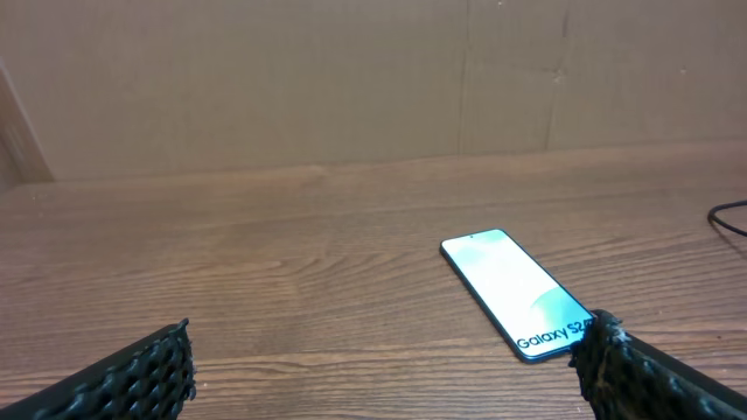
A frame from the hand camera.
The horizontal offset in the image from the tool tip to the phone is 5.3 inches to the right.
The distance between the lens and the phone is 12.2 inches.
